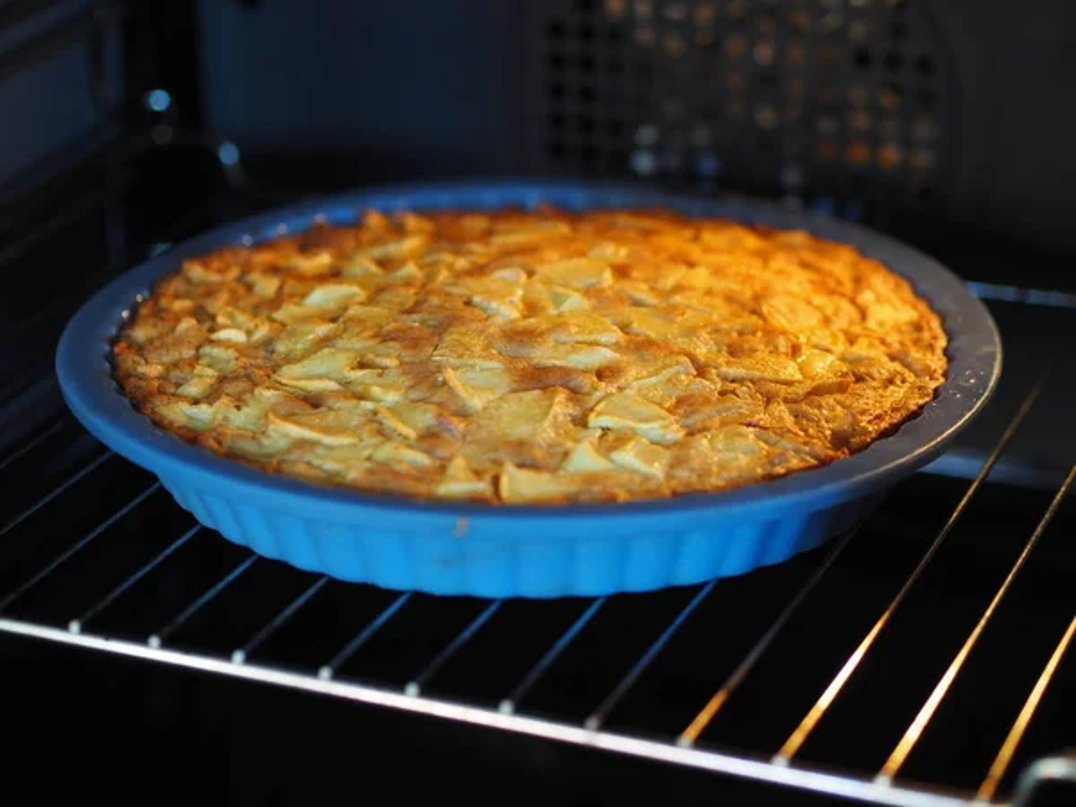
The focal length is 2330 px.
Where along the depth axis is the golden brown pie crust @ (529, 352), counting from the camera in mm? 751
Could you tell me how long the golden brown pie crust @ (529, 352) is in the real world in mm? 266
Figure out the length of the blue ceramic baking dish @ (529, 533). (in mm) 260
If I'm looking through this camera, how far away is the blue ceramic baking dish @ (529, 533) in mm? 647
How much distance lies between the golden brown pie crust @ (529, 352) and the blue ceramic baking dish @ (529, 533), point to point in mm? 117
